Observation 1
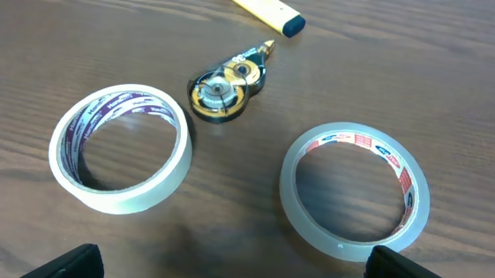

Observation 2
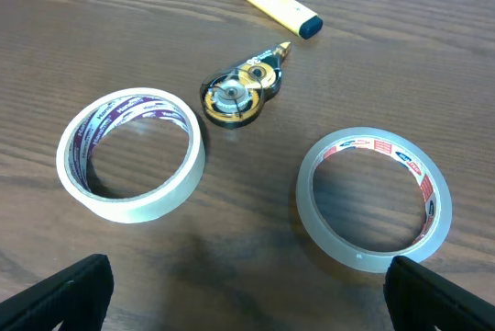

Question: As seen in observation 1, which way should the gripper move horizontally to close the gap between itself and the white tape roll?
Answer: left

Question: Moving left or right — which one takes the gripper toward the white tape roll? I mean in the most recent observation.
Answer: left

